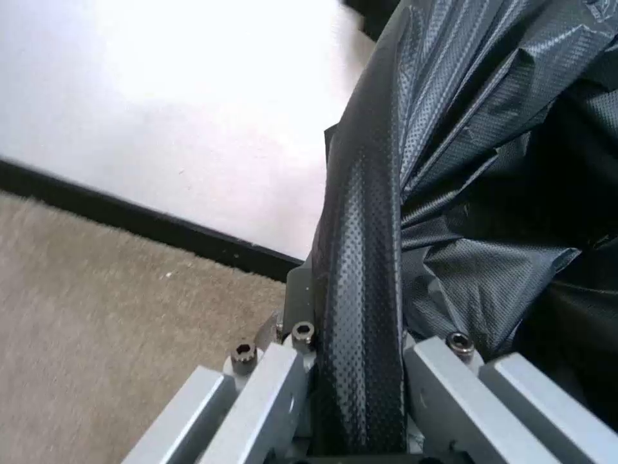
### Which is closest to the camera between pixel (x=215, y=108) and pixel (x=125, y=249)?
pixel (x=215, y=108)

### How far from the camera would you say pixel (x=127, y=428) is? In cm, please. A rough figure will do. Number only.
42

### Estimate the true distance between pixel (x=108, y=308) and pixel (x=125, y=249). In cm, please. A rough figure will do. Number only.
9

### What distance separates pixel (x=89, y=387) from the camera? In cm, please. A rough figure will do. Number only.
42

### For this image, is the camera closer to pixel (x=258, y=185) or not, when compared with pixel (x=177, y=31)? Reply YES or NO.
NO

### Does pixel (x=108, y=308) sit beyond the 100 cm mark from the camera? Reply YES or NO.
NO

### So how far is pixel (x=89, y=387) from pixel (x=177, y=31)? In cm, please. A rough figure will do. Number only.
37

